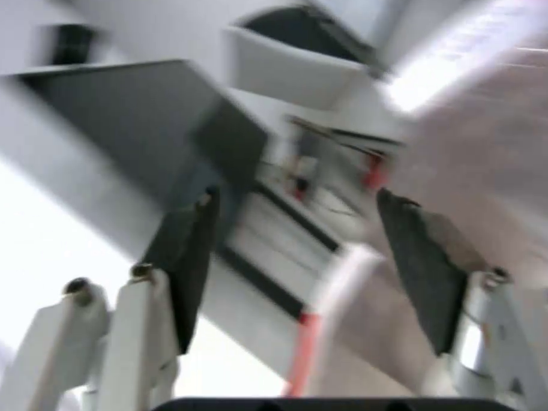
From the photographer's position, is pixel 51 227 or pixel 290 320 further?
pixel 290 320

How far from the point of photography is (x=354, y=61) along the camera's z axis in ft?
4.84

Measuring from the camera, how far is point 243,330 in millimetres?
876

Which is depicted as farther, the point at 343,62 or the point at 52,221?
the point at 343,62

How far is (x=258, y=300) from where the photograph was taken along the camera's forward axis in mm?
983

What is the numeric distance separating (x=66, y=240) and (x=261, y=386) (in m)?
0.64

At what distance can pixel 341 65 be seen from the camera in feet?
4.63

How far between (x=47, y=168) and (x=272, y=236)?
30.37 inches

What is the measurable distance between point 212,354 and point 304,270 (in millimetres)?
490

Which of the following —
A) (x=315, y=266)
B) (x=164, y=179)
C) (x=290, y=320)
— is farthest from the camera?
(x=315, y=266)

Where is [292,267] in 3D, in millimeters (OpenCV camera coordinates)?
(73, 189, 1192)

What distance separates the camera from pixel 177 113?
40.79 inches

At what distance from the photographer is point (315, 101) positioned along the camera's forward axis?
1677 mm

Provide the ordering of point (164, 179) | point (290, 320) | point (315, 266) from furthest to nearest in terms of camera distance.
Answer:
point (315, 266), point (290, 320), point (164, 179)

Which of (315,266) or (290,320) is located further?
(315,266)

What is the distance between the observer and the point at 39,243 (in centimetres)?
82.1

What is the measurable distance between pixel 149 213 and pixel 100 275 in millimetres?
193

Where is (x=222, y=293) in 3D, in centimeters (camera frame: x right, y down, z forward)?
(-15.9, 20.5, 90.7)

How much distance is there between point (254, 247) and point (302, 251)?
26.3 cm

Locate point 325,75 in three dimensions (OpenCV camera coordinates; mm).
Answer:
(255, -480, 1459)

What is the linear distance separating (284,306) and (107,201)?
1.905 feet

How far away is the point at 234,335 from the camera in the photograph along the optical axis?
0.84 meters

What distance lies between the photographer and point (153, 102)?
981 mm
